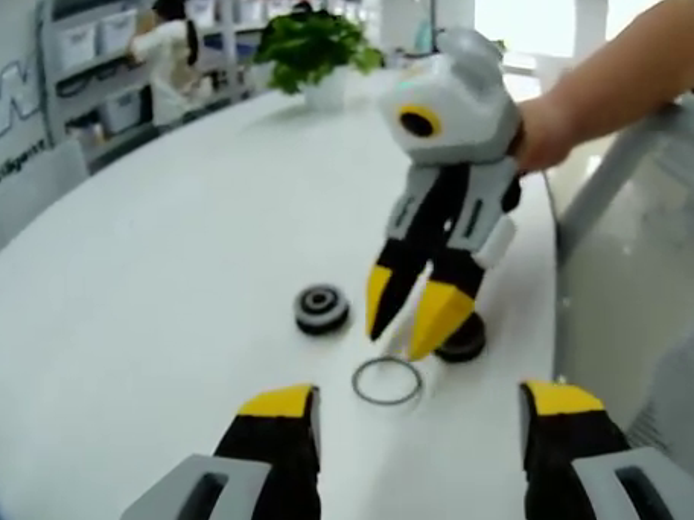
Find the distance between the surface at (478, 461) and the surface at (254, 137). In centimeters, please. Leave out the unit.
77.6

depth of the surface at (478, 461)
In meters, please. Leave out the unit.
0.152

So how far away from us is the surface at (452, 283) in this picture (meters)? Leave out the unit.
0.169

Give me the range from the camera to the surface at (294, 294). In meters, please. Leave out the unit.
0.287

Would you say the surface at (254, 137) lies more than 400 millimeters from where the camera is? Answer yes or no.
yes

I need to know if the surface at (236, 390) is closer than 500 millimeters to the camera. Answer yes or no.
yes

